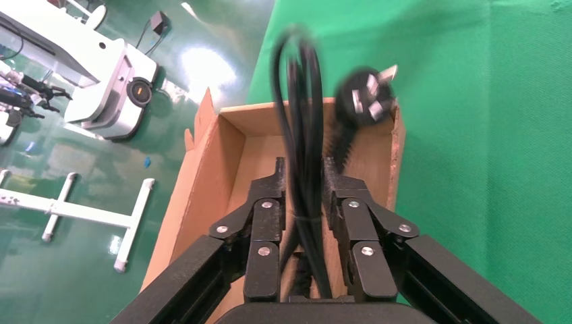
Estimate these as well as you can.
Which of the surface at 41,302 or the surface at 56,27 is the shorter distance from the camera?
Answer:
the surface at 56,27
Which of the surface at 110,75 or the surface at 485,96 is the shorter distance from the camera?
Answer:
the surface at 485,96
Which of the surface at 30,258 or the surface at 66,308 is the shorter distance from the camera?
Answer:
the surface at 66,308
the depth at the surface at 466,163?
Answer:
0.23 m
